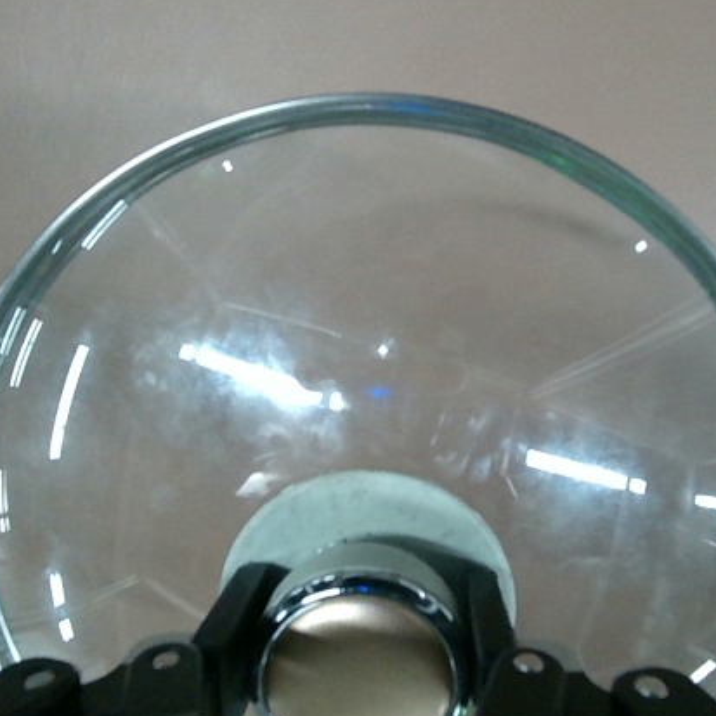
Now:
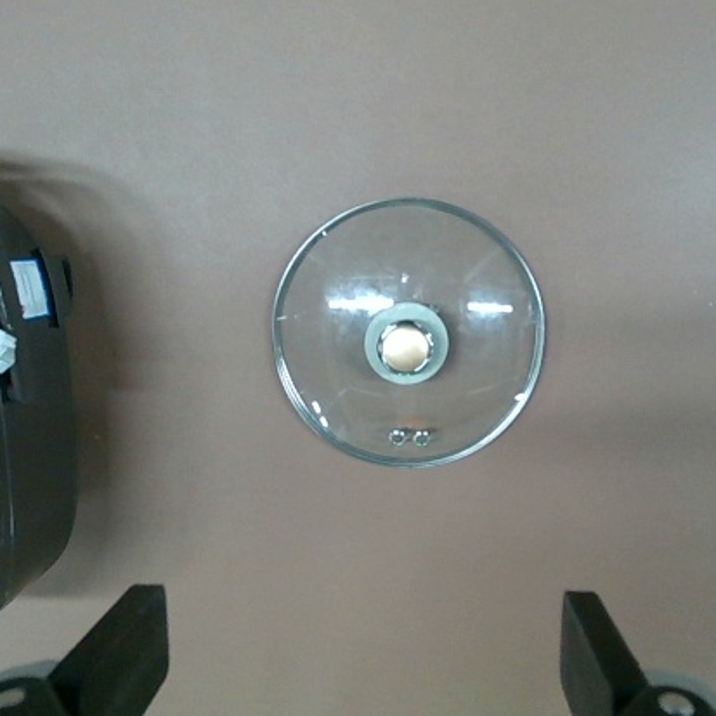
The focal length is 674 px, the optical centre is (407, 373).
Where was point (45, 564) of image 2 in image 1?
out of view
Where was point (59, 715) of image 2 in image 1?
on the gripper
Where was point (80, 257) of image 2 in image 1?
out of view
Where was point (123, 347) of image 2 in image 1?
out of view
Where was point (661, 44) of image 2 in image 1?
out of view
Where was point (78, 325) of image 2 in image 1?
out of view
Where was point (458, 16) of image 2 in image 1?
out of view
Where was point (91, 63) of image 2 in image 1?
out of view
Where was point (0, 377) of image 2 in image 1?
out of view
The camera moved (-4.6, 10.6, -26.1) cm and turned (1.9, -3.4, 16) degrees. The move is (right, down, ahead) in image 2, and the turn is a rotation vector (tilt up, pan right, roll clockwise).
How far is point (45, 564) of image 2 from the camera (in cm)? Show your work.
In image 1: out of view, so can't triangulate
Depth by eye ~ 56.7 cm
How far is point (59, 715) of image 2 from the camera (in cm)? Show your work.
In image 1: it moves with the camera, so can't triangulate
Depth by eye ~ 10.0 cm
